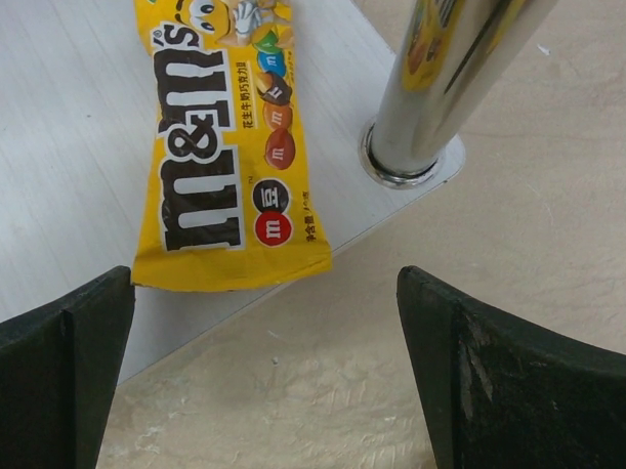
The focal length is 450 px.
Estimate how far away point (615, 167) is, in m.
0.221
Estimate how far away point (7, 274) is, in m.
0.167
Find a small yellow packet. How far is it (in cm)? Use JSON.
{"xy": [234, 236], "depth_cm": 14.2}
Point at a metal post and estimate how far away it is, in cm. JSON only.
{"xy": [477, 18], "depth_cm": 8.4}
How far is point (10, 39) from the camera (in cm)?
18.9
